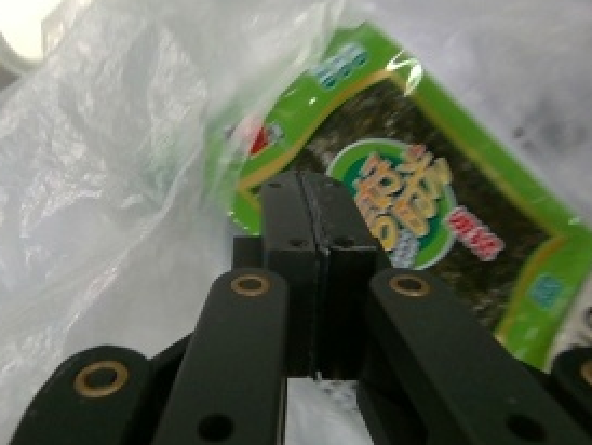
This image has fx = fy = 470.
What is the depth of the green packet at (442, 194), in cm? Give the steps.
Actual span ≈ 13.0 cm
Endpoints: (273, 110), (590, 269)
Span in the image = √((590 − 273)² + (269 − 110)²) = 355 px
Depth = focal length × actual span / span in the image = 470 × 13.0 / 355 = 17.2 cm
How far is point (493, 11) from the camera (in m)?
0.245
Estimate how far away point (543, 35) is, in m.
0.246
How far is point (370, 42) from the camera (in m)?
0.186
